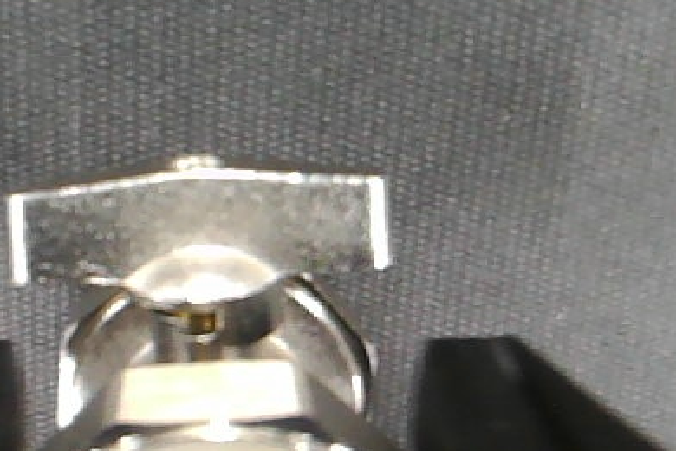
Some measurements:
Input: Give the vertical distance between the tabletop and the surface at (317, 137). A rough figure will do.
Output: ~0 inches
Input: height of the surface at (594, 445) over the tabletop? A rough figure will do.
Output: ~3 inches
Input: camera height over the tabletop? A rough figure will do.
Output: ~6 inches
